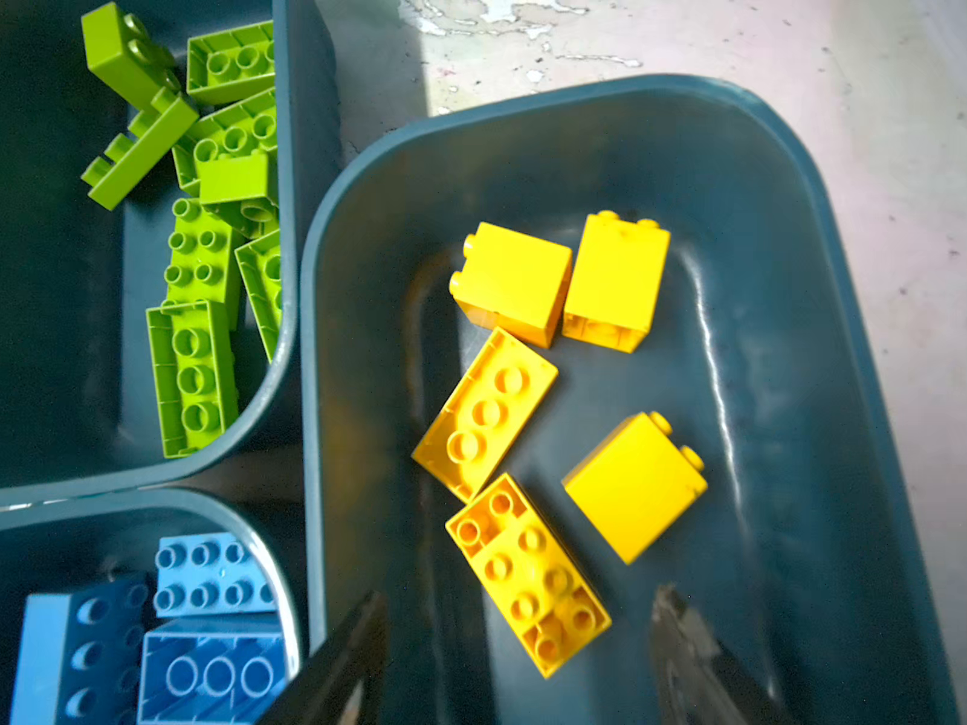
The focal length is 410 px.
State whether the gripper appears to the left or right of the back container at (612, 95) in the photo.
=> left
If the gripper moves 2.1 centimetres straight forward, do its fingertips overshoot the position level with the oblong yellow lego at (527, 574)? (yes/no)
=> no
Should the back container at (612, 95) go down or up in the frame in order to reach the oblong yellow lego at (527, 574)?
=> down
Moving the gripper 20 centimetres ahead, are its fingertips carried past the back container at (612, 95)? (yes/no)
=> yes
